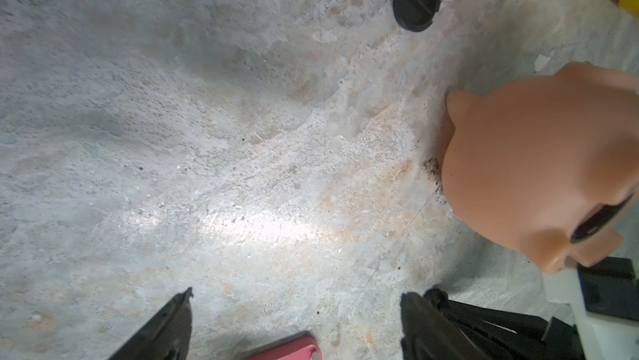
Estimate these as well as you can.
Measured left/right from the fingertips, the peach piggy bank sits 14.2 centimetres right.
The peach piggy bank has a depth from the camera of 13.6 centimetres.
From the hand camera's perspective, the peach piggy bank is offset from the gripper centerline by 2.6 centimetres up.
